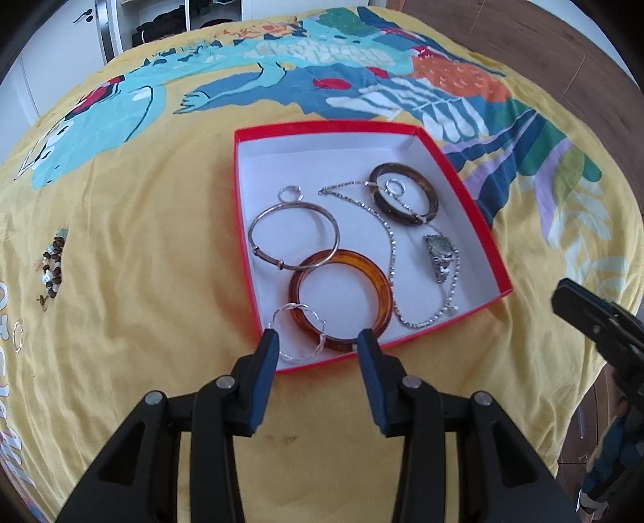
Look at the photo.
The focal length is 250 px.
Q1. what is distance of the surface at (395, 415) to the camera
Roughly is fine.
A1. around 7 cm

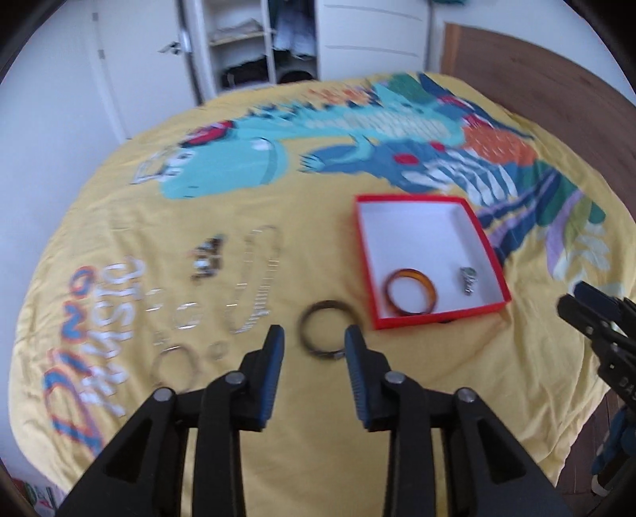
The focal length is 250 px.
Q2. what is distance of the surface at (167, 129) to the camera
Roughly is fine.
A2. around 79 cm

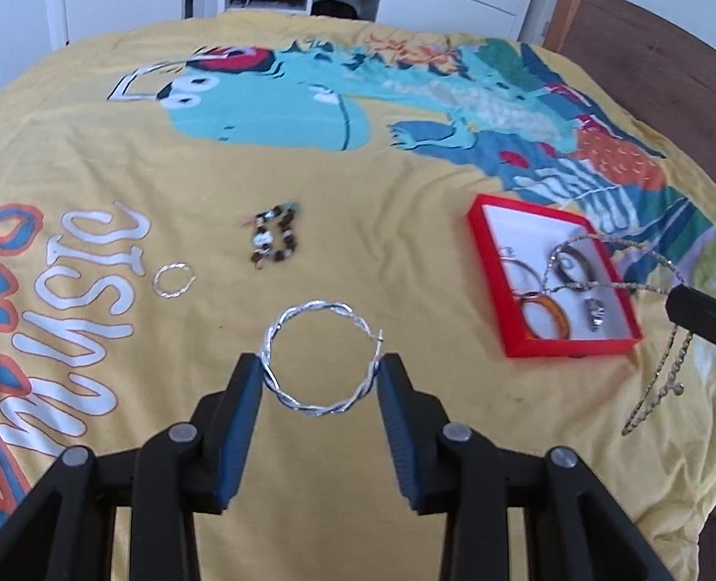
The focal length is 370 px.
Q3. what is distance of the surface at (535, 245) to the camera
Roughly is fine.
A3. around 46 cm

